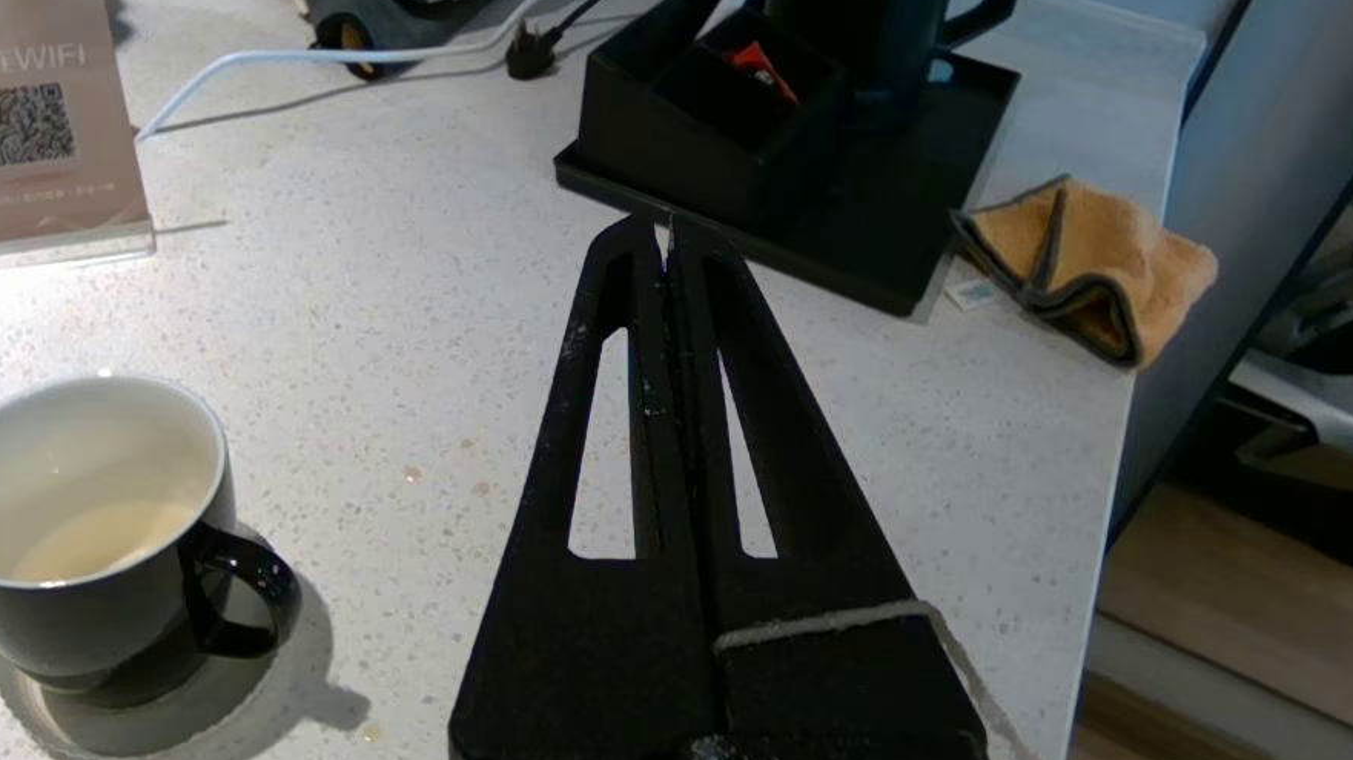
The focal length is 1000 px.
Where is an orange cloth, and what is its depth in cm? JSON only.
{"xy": [1103, 275], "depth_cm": 52.5}
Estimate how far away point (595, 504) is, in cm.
43.4
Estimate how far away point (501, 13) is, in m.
0.79
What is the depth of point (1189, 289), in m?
0.58
